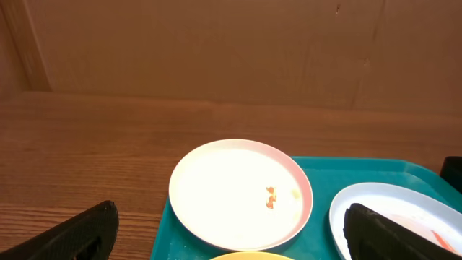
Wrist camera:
Prompt: gripper right or left of the turquoise plastic tray at (333,173)?
Response: left

Prompt: In the wrist camera image, does the white plate at (225,173) need to be moved right or left to be at the turquoise plastic tray at (333,173)?
Response: right

